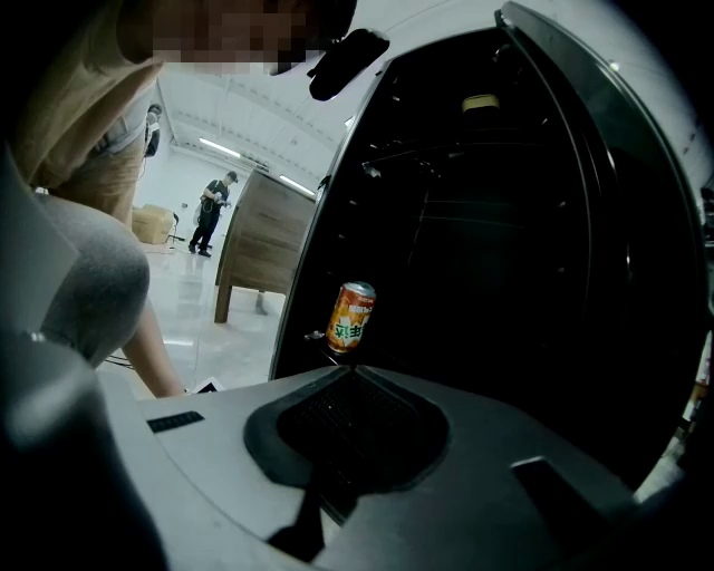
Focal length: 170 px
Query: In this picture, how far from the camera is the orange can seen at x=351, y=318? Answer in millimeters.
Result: 257 millimeters
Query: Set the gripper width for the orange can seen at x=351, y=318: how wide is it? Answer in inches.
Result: 2.3 inches
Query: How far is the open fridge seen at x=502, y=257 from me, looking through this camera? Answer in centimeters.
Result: 29.5 centimeters
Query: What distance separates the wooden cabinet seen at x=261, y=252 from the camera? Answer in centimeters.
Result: 77.6 centimeters
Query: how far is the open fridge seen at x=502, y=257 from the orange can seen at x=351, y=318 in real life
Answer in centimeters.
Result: 35.2 centimeters
